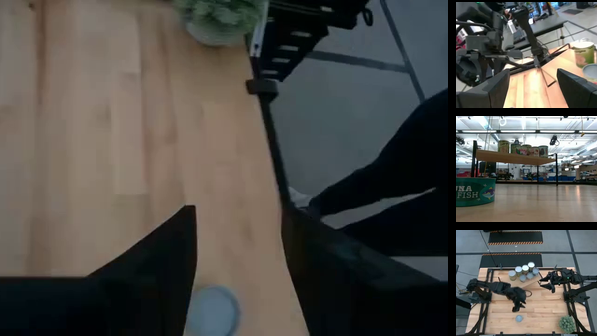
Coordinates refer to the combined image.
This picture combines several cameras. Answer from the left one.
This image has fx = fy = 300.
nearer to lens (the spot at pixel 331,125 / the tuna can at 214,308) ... tuna can at 214,308
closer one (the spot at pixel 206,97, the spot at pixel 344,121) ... spot at pixel 206,97
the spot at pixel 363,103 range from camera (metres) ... 2.03
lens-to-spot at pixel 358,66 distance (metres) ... 2.18
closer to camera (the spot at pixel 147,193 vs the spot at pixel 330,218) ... spot at pixel 147,193
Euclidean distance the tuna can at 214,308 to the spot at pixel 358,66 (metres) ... 2.25
